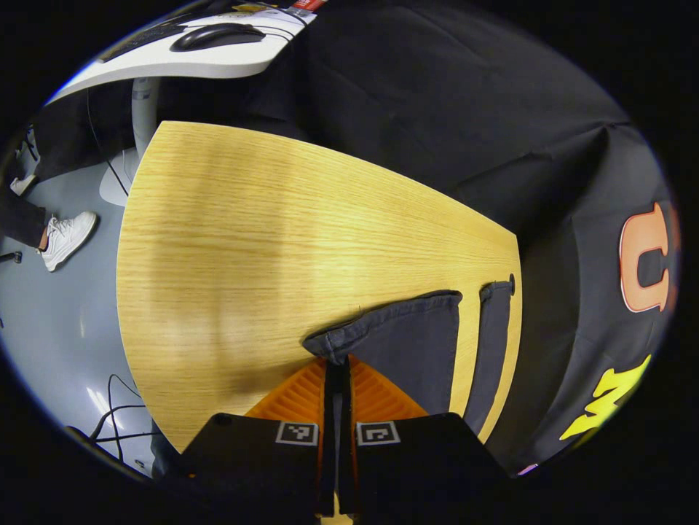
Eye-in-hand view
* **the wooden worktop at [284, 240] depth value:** 129mm
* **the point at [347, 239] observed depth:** 158mm
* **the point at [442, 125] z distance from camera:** 517mm
